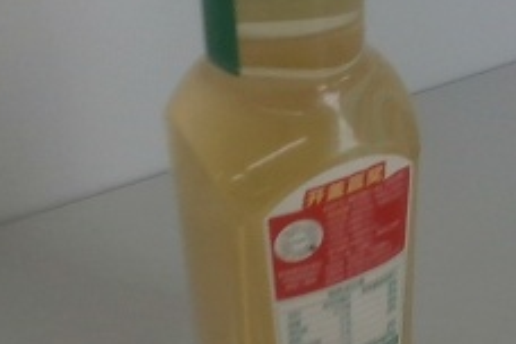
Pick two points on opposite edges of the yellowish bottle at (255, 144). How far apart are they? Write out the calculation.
Real span ≈ 6.2 cm
Opposite edges: (170, 157), (412, 121)
Apparent span = sqrt((412 - 170)^2 + (157 - 121)^2) = 245 px
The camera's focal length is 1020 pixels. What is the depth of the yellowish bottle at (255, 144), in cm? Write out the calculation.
Distance = focal length * real span / apparent span = 1020 * 6.2 / 245 = 25.8 cm
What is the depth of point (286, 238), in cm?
25.0
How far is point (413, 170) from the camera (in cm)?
26.2
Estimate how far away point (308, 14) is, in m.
0.231
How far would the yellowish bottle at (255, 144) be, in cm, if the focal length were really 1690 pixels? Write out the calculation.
Distance = focal length * real span / apparent span = 1690 * 6.2 / 245 = 42.8 cm
